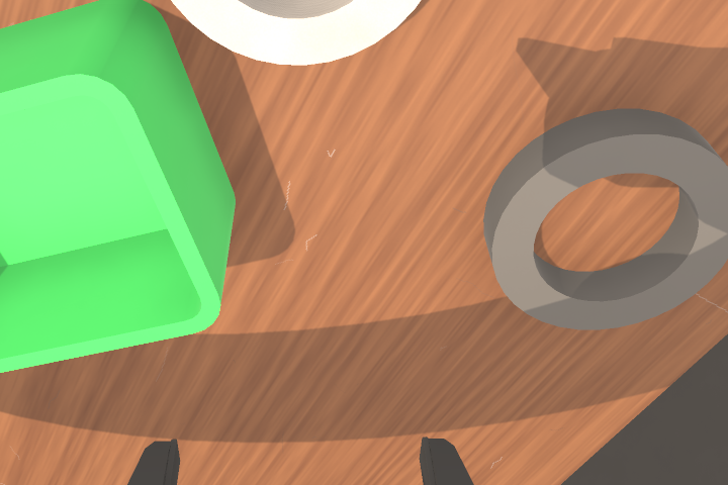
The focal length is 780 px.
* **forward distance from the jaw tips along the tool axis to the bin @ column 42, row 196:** 25.6 cm
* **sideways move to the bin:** left: 12.5 cm
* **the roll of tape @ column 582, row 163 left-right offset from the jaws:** right: 12.7 cm
